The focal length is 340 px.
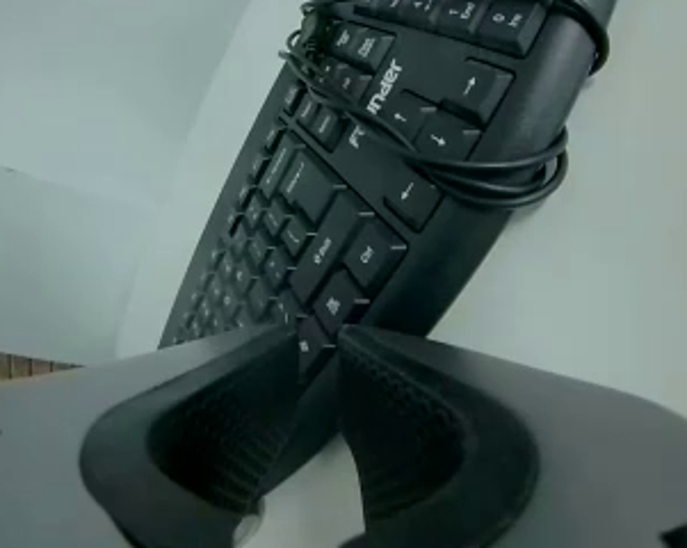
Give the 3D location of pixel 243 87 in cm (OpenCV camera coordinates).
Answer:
(-10.1, -17.7, 29.5)

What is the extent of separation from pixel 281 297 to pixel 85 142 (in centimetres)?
59.0

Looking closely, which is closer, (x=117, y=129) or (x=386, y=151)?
(x=386, y=151)

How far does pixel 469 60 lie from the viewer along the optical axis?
9.1 cm

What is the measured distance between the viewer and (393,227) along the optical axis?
11.5cm

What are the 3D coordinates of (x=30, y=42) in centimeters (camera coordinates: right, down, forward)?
(-51.1, -32.3, 34.6)

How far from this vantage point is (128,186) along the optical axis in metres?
0.485

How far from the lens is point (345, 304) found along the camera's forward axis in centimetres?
13.5

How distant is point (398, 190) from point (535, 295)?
0.056 meters

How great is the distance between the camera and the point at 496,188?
9.2cm

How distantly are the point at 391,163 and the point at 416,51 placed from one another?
43 millimetres

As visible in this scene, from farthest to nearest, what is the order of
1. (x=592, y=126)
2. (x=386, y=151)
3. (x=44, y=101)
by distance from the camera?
(x=44, y=101) → (x=386, y=151) → (x=592, y=126)

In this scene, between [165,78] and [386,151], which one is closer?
[386,151]

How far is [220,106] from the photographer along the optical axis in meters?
0.336

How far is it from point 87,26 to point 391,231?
2.018 ft

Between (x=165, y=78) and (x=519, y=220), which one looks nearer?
(x=519, y=220)

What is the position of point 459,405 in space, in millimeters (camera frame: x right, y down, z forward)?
(25, 29, 77)

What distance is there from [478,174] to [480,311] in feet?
0.144

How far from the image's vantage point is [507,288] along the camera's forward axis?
10.4 centimetres

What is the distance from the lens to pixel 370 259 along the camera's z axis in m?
0.120

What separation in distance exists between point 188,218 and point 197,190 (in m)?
0.034

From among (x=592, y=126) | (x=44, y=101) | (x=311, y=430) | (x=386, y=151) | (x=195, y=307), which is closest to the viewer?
(x=592, y=126)

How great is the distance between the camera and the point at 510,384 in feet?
0.266
